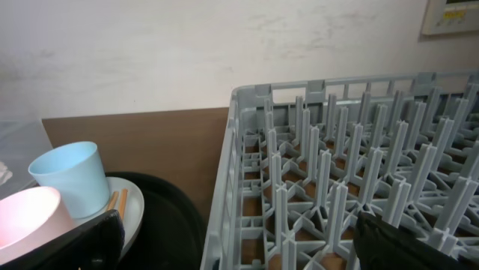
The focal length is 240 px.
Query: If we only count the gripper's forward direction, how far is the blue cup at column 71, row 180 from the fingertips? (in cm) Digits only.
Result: 16.4
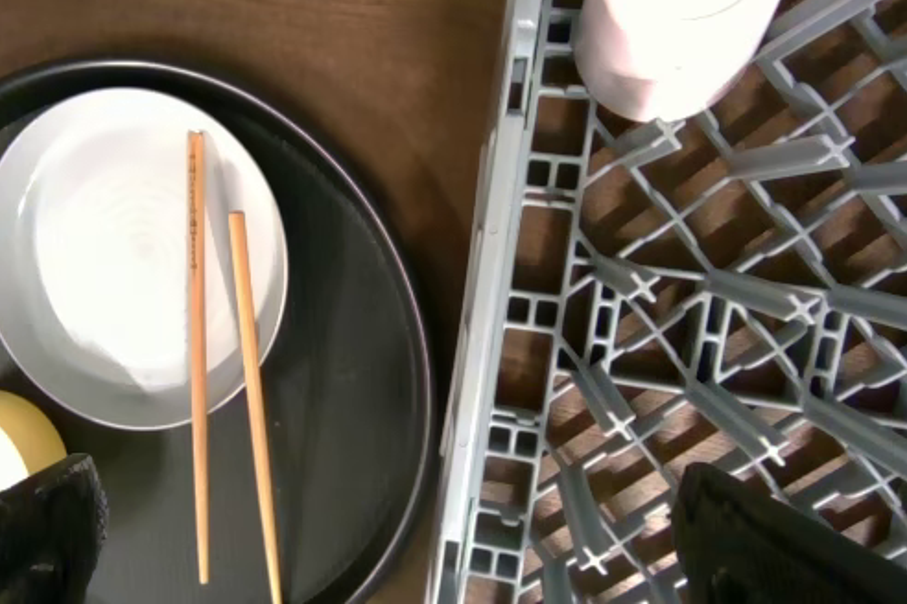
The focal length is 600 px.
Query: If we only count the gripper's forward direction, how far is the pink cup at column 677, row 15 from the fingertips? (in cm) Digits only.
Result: 13.7
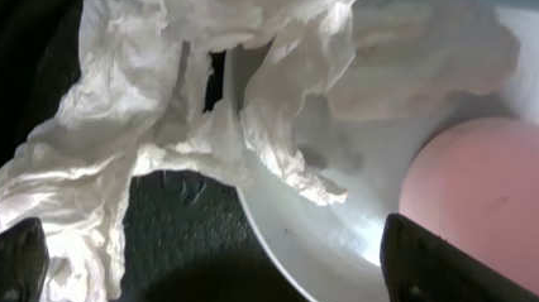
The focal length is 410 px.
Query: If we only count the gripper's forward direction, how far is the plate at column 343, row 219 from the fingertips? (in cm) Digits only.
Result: 4.2
